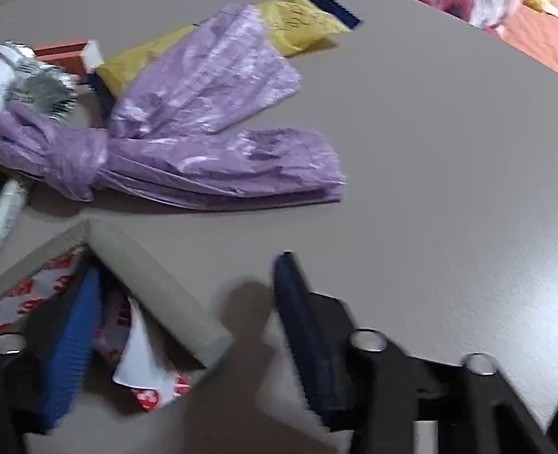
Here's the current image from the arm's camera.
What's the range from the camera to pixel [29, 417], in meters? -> 0.058 m
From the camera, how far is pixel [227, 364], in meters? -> 0.122 m
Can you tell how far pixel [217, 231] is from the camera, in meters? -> 0.147 m
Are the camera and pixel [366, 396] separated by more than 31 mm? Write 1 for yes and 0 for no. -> 1
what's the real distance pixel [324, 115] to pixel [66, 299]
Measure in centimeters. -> 13.7 cm
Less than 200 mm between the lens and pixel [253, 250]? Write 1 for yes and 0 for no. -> 1
